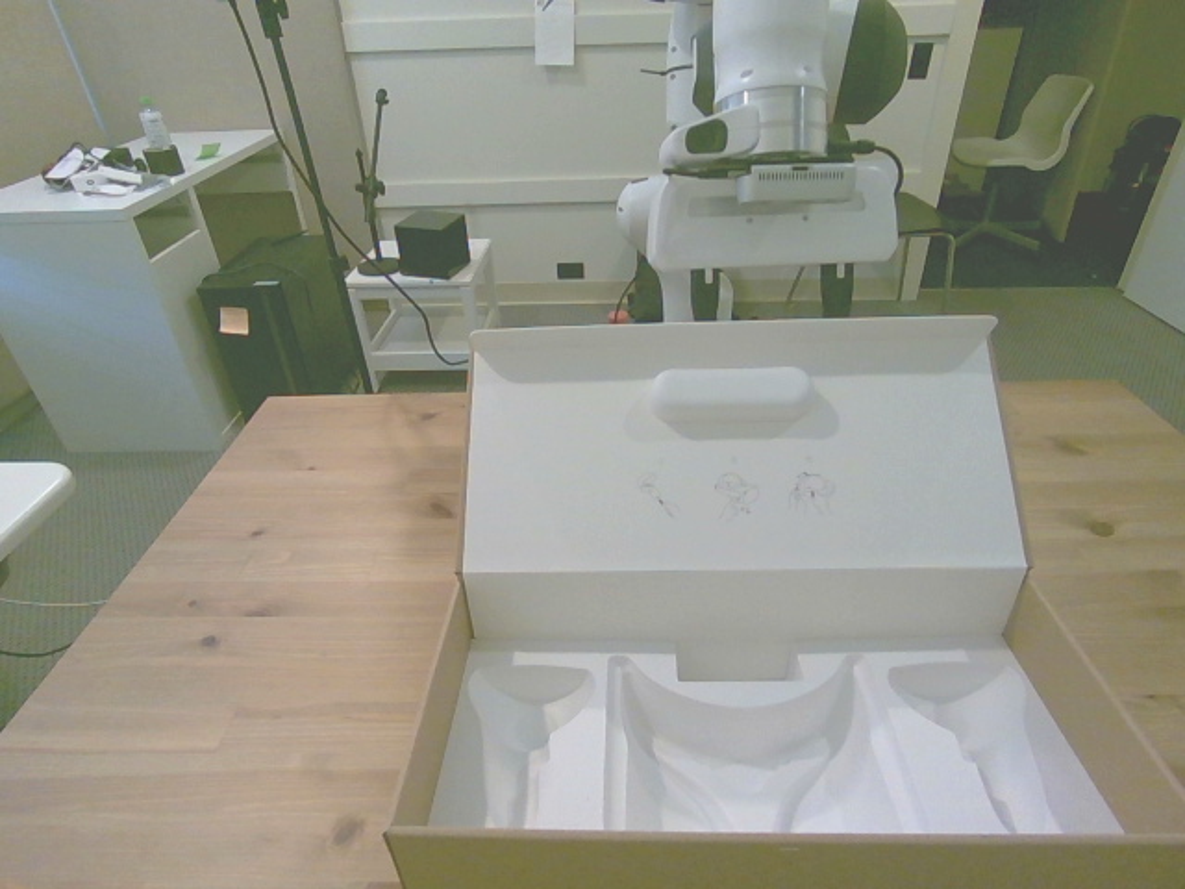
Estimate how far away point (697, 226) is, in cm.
56.8
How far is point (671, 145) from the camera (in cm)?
54.7
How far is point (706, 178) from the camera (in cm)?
55.4
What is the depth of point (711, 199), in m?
0.57
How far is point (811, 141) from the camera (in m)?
0.54
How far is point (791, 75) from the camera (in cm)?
52.9
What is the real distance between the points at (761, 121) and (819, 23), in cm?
8.0
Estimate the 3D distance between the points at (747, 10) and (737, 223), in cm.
14.7
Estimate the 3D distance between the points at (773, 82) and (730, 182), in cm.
7.3
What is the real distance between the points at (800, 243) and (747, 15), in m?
0.17
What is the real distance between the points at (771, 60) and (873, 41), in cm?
12.6
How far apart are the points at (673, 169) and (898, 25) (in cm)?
23.4
